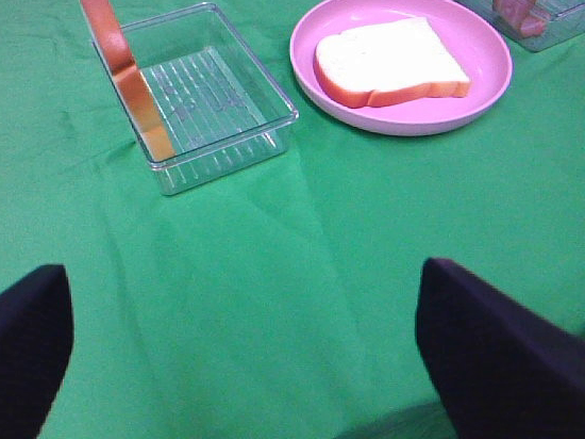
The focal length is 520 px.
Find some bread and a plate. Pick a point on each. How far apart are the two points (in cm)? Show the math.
Bread: pixel (378, 65), depth ≈ 51.1 cm
Plate: pixel (474, 44), depth ≈ 54.1 cm
Gap across the image ≈ 10.9 cm
Depth gap = 54.1 - 51.1 = 3.0 cm
Distance = √(gap across the image² + depth gap²) = √(10.9² + 3.0²) = 11.3 cm
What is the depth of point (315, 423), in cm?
32.9
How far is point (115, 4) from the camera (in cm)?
63.6
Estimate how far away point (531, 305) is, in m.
0.376
